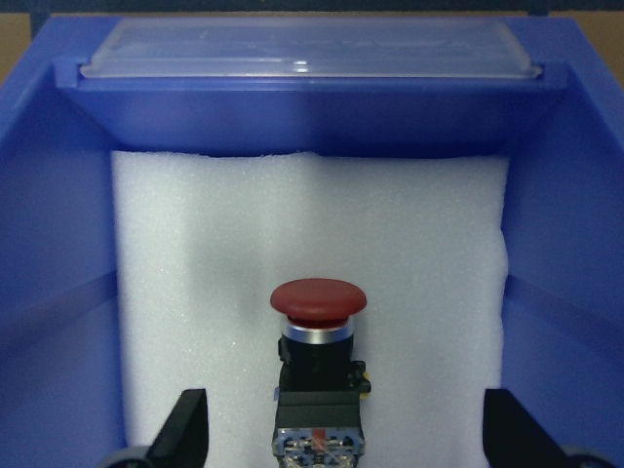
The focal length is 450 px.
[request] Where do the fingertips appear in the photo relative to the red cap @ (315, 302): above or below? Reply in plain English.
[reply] The fingertips appear below the red cap @ (315, 302) in the photo.
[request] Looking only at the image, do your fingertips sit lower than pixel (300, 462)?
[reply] No.
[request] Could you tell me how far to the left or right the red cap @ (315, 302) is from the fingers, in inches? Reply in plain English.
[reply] With respect to the gripper tips, the lateral displacement of the red cap @ (315, 302) is 0.5 in to the left.
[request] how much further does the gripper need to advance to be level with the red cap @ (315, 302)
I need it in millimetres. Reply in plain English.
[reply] Along the gripper's pointing direction, the red cap @ (315, 302) lies ahead of the fingertips by 12 mm.
